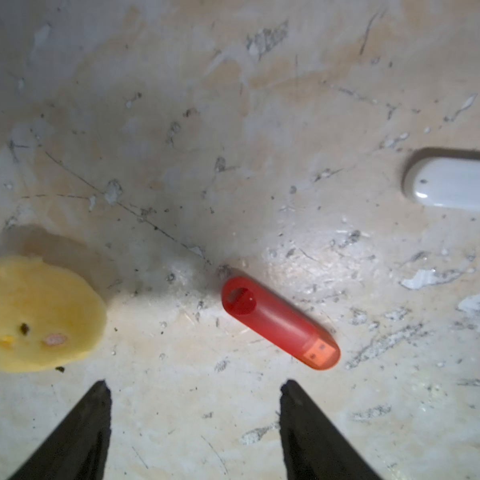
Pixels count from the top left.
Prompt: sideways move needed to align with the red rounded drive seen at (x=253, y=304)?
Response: 0.021m to the right

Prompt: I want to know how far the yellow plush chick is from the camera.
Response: 0.103m

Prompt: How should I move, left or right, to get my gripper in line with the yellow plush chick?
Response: left

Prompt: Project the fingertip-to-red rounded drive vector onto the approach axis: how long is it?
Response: 0.032m

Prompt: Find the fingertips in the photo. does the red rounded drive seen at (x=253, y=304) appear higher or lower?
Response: higher

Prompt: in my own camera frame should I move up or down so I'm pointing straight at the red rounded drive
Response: up

